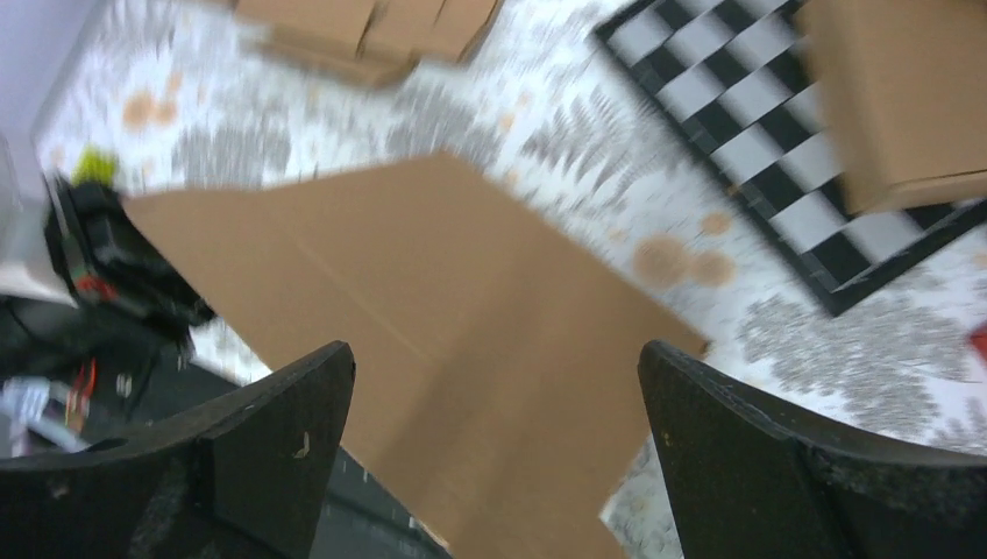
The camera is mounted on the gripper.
Query: With the checkered board near <704, 51> as the reference, is the paper box near <895, 52> to its left or right in the image? Answer in JSON.
Result: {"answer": "right"}
Query: Would advancing the gripper 640 mm along its pointing direction leave the fingertips short of the point level with the paper box near <895, 52>? Answer in JSON.
Result: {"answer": false}
Query: If we drive the gripper forward 200 mm, do the fingertips go past the point where they'd be even with the checkered board near <704, 51>? Answer in JSON.
Result: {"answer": false}
